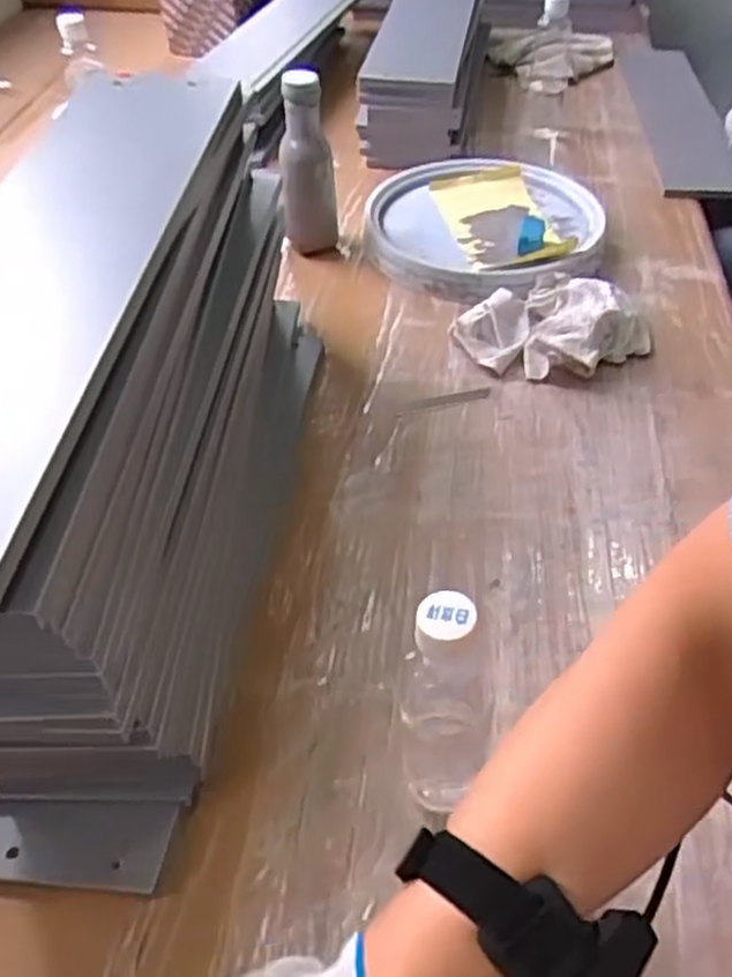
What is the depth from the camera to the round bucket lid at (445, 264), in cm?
109.3
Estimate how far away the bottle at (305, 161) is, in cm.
102.1
